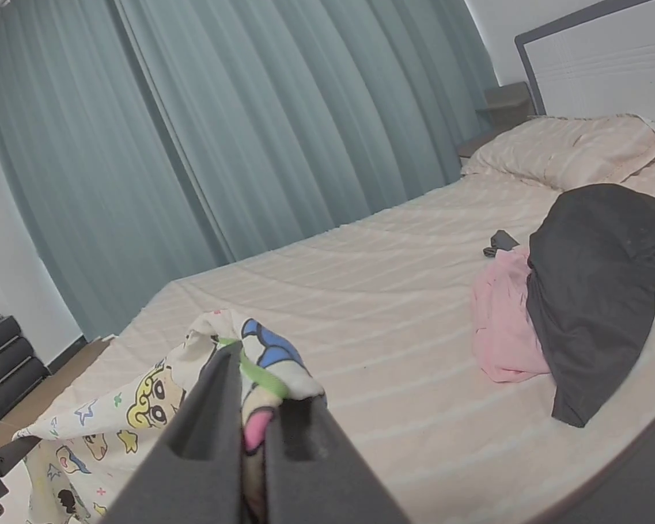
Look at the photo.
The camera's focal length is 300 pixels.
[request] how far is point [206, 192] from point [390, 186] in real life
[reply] 97.3 centimetres.
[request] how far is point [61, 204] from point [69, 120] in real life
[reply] 60.7 centimetres.
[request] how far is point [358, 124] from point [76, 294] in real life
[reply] 229.9 centimetres.
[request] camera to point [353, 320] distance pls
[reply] 70.7 centimetres.
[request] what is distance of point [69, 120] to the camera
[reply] 124.5 centimetres.
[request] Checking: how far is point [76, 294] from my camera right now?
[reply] 177.3 centimetres.
